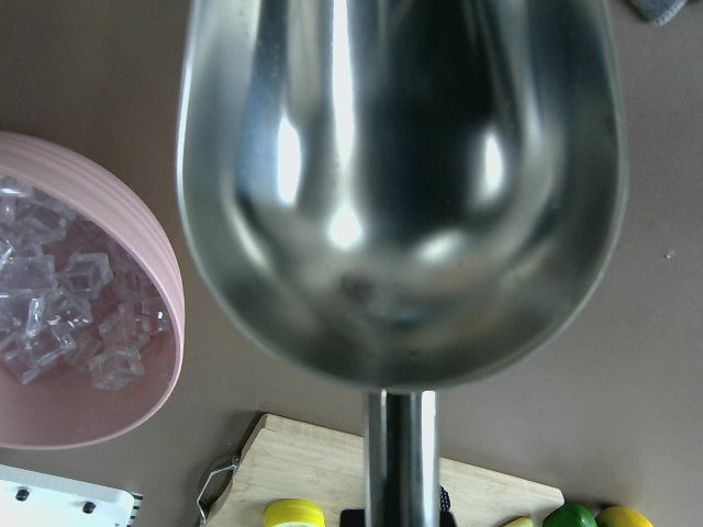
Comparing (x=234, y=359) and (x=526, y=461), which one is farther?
(x=526, y=461)

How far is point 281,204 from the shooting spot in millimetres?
136

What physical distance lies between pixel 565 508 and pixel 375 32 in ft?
1.794

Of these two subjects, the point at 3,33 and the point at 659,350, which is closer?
the point at 3,33

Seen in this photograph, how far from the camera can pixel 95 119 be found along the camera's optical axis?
0.965 feet

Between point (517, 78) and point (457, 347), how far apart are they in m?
0.077

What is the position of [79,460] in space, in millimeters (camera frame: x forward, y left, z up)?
(475, 256, -186)

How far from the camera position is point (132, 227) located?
0.811ft

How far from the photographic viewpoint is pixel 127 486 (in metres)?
0.501

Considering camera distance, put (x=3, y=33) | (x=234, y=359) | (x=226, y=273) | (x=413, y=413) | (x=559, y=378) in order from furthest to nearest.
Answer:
(x=559, y=378), (x=234, y=359), (x=3, y=33), (x=226, y=273), (x=413, y=413)

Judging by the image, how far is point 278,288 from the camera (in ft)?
0.428

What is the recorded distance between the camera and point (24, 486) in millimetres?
471

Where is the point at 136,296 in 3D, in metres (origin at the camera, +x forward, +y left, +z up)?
(0.322, 0.137, -0.022)

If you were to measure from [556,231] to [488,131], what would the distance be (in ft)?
0.110

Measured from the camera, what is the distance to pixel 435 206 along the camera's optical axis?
0.137 m

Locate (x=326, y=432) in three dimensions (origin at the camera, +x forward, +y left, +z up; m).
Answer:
(0.456, 0.023, -0.153)

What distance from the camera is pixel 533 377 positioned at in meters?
0.435

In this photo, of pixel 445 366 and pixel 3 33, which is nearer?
pixel 445 366

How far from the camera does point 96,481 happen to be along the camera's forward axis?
495 mm

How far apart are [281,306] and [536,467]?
0.474 metres

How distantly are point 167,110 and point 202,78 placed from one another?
0.551ft

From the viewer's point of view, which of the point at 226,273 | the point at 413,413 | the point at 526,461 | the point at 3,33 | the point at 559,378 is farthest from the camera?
the point at 526,461

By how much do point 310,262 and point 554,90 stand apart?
8.5cm
